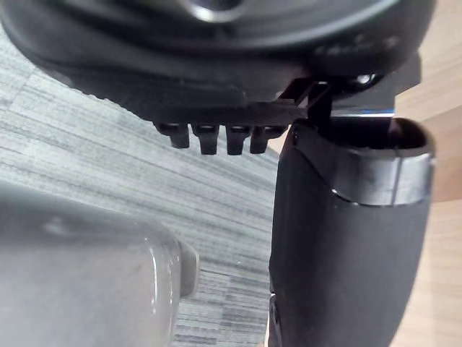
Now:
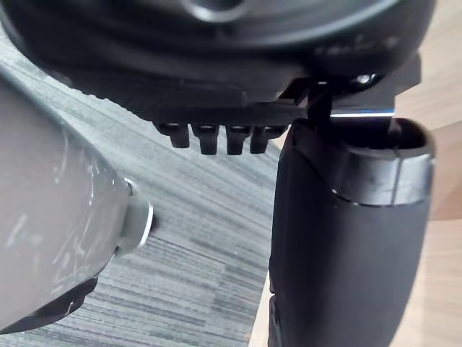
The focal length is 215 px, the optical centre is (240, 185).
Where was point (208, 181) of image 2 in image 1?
[202, 192]
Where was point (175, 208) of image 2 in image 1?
[171, 226]
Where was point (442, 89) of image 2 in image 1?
[438, 77]
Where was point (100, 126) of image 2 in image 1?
[78, 150]
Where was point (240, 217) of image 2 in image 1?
[239, 225]
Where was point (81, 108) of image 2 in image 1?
[54, 133]
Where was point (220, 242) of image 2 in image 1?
[222, 254]
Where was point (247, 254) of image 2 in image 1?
[251, 261]
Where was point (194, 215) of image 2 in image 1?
[191, 231]
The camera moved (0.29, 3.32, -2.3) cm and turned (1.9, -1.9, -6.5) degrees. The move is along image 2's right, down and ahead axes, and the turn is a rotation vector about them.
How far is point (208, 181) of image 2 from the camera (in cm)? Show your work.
Same point in image 1: (202, 192)
Lens distortion: small
Without the rotation = (202, 192) rotated by (-1.9, 1.9, 6.5) degrees = (208, 195)
Parallax in y = 195 - 181 = 14 px
Pixels from centre = 195 - 185 = 10 px
Depth = (focal length · move down - pixels from centre · move ahead) / parallax = (215 · 3.32 - 10 · (-2.3)) / 14 = (713.8 - (-23)) / 14 = 736.8 / 14 = 52.6 cm
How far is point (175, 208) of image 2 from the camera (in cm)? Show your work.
Same point in image 1: (171, 226)
Lens distortion: small
Without the rotation = (171, 226) rotated by (-1.9, 1.9, 6.5) degrees = (174, 225)
Parallax in y = 225 - 208 = 17 px
Pixels from centre = 225 - 185 = 40 px
Depth = (focal length · move down - pixels from centre · move ahead) / parallax = (215 · 3.32 - 40 · (-2.3)) / 17 = (713.8 - (-92)) / 17 = 805.8 / 17 = 47.4 cm
